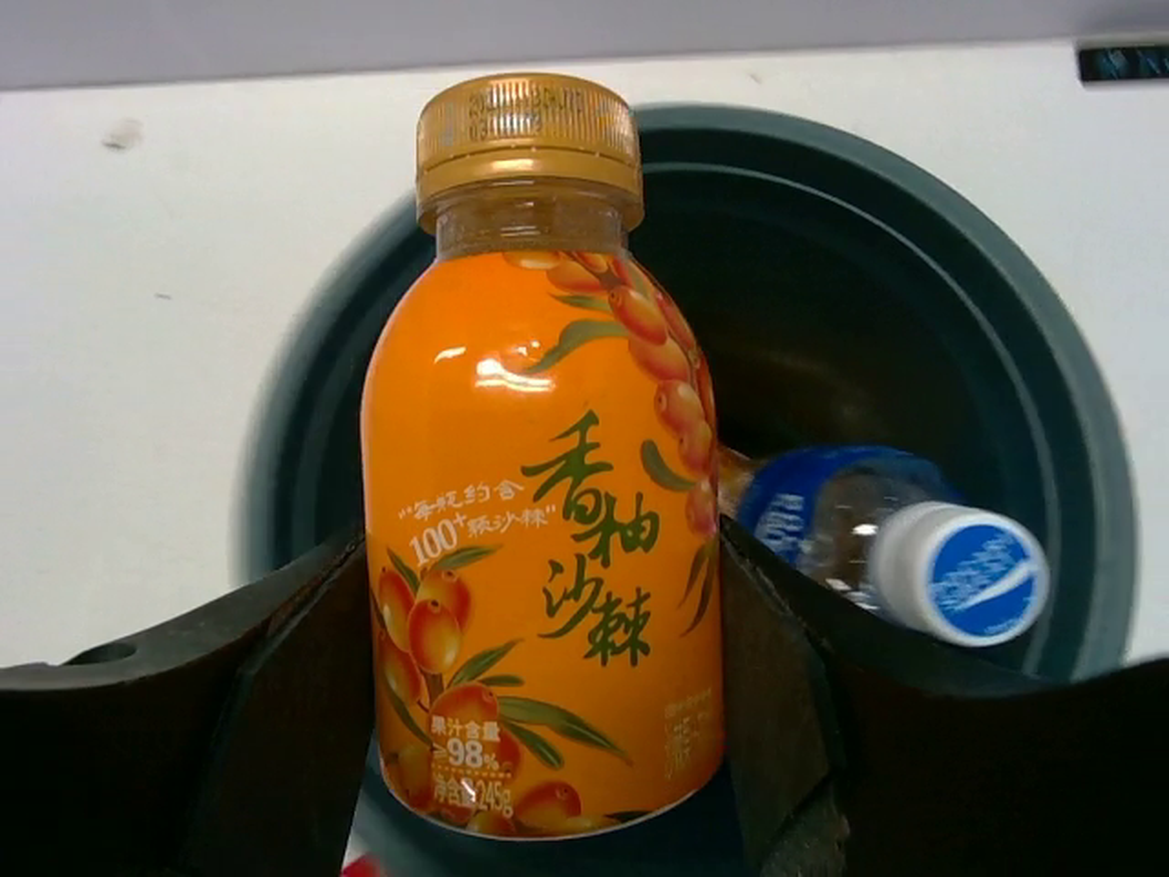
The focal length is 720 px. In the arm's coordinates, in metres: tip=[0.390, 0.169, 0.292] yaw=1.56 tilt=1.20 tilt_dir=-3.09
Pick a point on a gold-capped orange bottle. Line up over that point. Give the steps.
Gold-capped orange bottle: pixel (537, 406)
Spot straight below the gripper: (554, 529)
Gap right in the image ≈ 0.009 m, after correcting for the viewing angle (in raw pixels, the point is left of the landing spot)
Gap up in the image ≈ 0.007 m
Image right, in the arm's axes = (cos(yaw), sin(yaw)) = (cos(1.56), sin(1.56)) = (0.011, 1.000)
Image up, in the arm's axes = (-sin(yaw), cos(yaw)) = (-1.000, 0.011)
Move = gap right × image right + gap up × image up = 0.009 × (0.011, 1.000) + 0.007 × (-1.000, 0.011) = (-0.007, 0.009) m
New position = tip + move = (0.390, 0.169) + (-0.007, 0.009) = (0.383, 0.178) m
Distance to move = √((-0.007)² + 0.009²) = 0.011 m
Lined up before the move (within 0.02 m)? 0.011 < 0.02, so yes
